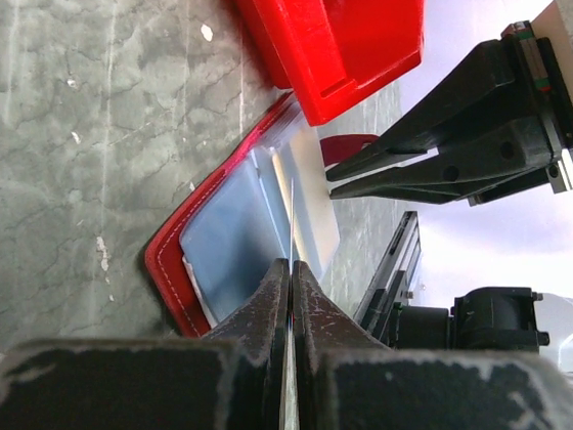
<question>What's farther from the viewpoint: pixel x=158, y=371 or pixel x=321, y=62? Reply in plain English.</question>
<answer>It's pixel x=321, y=62.</answer>
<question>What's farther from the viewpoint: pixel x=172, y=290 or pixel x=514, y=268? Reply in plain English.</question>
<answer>It's pixel x=514, y=268.</answer>
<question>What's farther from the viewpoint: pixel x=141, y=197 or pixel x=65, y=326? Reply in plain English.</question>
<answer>It's pixel x=141, y=197.</answer>
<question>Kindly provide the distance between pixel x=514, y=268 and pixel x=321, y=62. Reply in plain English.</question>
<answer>Straight line: 24.2 inches.</answer>
